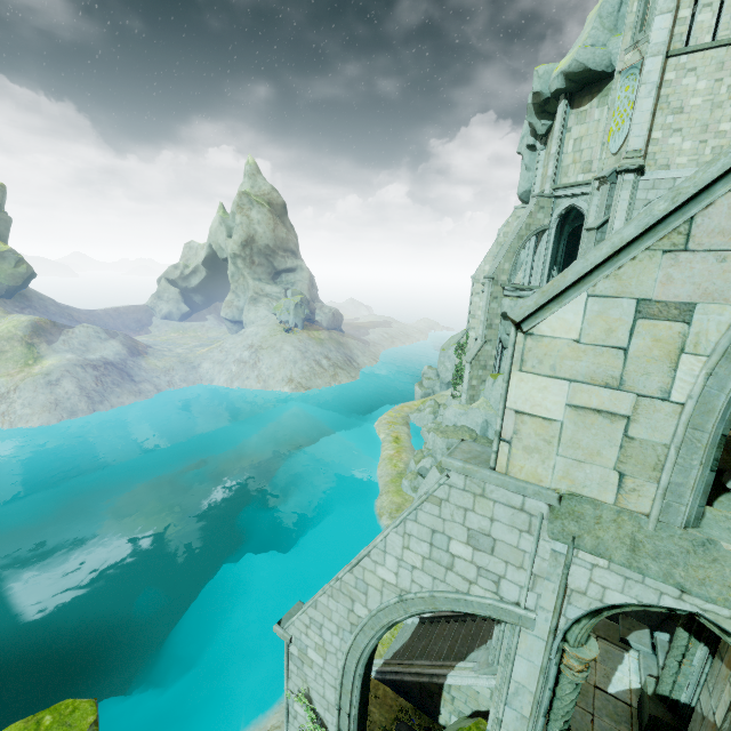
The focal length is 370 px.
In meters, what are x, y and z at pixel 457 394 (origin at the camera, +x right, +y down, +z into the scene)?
(9.34, 2.96, 37.12)

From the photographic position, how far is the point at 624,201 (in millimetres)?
18812

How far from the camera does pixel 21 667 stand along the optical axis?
20344 mm

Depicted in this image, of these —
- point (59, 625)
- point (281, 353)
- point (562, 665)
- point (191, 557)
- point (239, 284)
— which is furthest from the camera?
point (239, 284)

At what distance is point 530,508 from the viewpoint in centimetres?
514

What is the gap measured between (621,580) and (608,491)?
1.19 meters

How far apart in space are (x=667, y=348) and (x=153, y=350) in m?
58.9

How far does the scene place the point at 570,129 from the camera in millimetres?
25359

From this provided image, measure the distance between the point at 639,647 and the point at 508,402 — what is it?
11342 millimetres

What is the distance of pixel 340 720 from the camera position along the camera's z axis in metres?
8.38

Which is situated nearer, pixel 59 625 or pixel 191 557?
pixel 59 625

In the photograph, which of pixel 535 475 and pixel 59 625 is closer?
pixel 535 475

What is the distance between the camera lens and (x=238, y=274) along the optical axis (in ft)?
204

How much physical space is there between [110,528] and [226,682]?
21673 millimetres

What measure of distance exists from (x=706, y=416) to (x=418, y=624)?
1450 centimetres

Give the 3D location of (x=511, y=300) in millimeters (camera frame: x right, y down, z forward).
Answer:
(10191, -4516, 25578)

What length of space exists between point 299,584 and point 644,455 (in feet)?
62.7

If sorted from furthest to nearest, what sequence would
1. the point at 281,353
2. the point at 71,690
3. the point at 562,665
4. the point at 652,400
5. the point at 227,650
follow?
the point at 281,353, the point at 71,690, the point at 227,650, the point at 562,665, the point at 652,400

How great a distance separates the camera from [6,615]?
970 inches

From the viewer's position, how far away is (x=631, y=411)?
14.1 feet

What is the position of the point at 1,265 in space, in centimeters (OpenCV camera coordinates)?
(-5067, -1392, 5091)

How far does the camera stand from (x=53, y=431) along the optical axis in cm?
3406

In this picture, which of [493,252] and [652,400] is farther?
[493,252]
